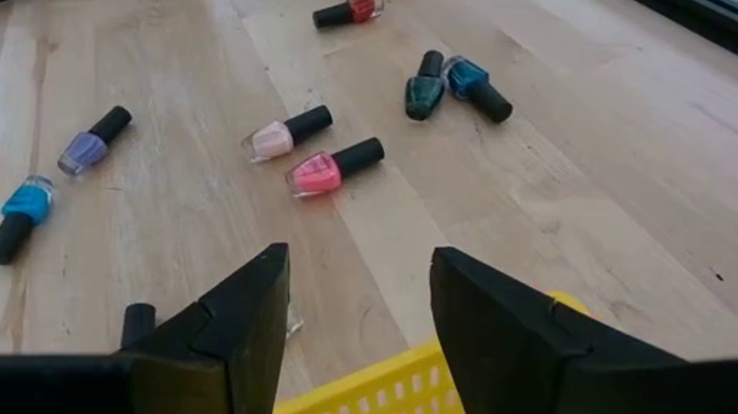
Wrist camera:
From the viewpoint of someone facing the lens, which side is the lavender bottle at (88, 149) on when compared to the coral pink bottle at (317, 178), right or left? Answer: right
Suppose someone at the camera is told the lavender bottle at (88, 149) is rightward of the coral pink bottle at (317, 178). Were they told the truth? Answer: no
